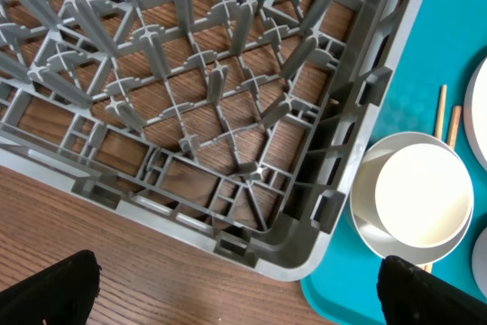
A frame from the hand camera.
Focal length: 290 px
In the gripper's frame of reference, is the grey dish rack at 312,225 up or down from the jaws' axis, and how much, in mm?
Down: 61 millimeters
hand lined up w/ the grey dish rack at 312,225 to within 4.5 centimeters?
No
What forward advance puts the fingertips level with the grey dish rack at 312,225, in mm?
Roughly 100 millimeters
